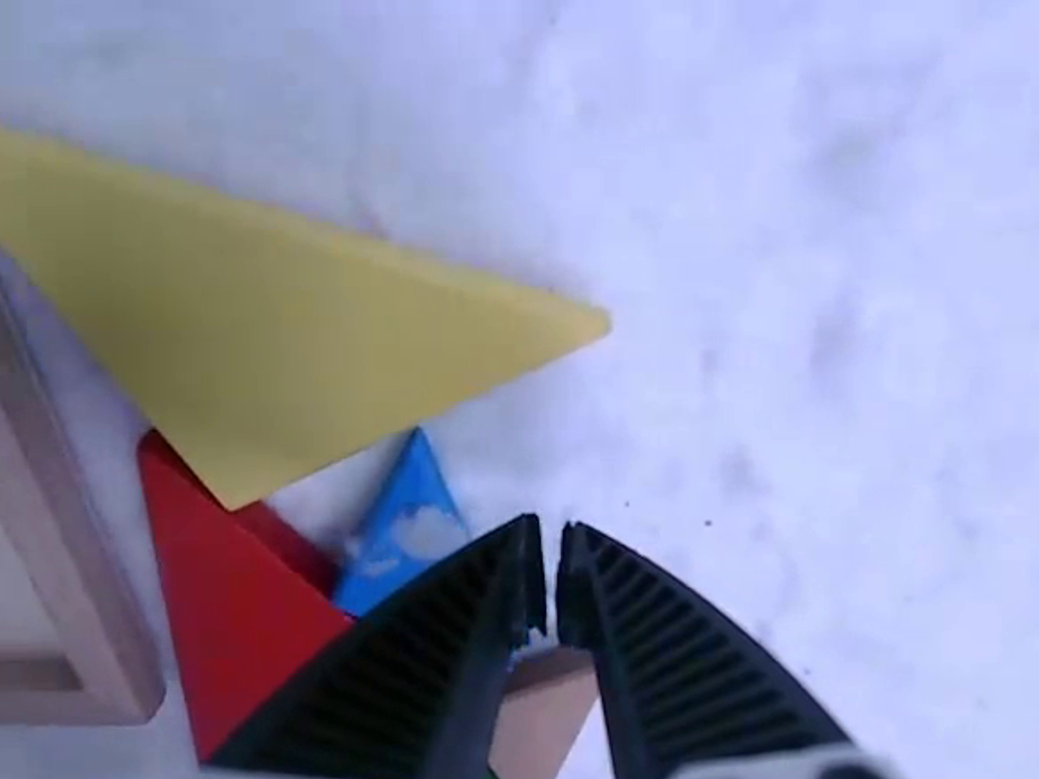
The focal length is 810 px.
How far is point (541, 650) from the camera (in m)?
0.154
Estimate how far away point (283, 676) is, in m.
0.148
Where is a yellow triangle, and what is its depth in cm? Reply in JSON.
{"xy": [278, 341], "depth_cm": 11.6}
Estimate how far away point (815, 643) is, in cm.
15.0
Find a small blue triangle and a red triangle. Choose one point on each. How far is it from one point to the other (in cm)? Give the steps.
Small blue triangle: at (414, 527), depth ≈ 13.1 cm
Red triangle: at (251, 618), depth ≈ 14.2 cm
Gap in the image plane ≈ 3.5 cm
Depth gap = 14.2 - 13.1 = 1.1 cm
Distance = sqrt(gap in the image plane^2 + depth gap^2) = sqrt(3.5^2 + 1.1^2) = 3.7 cm
